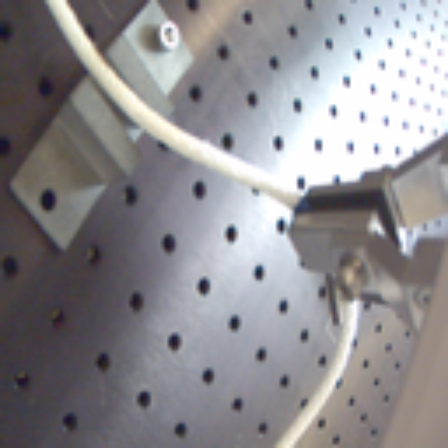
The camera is 15 cm above the table.
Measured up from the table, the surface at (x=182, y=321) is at 0 cm.
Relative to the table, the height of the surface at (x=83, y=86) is 3 cm.
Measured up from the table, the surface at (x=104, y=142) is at 3 cm.
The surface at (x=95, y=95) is 3 cm above the table.
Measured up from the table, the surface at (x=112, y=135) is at 3 cm.
